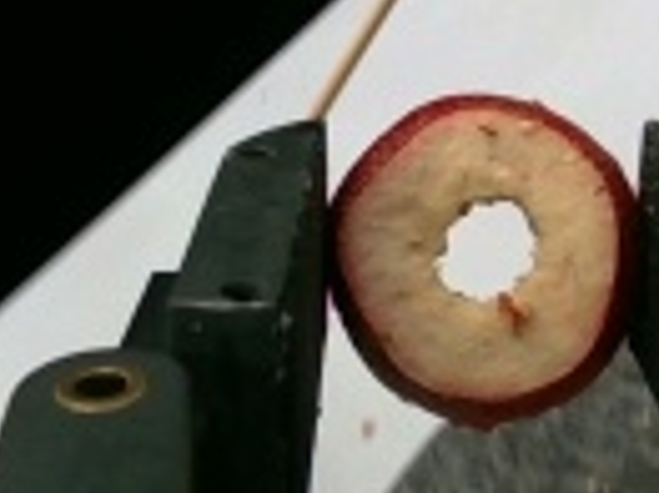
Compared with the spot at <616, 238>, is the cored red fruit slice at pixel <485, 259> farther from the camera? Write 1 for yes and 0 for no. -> 1
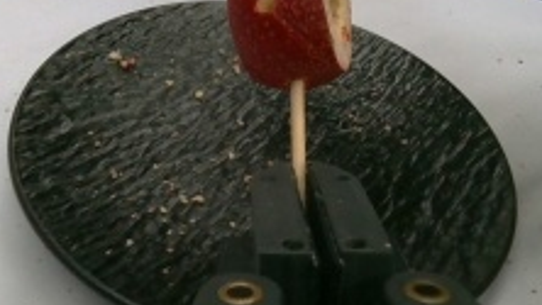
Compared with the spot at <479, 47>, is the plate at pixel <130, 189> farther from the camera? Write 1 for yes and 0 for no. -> 0
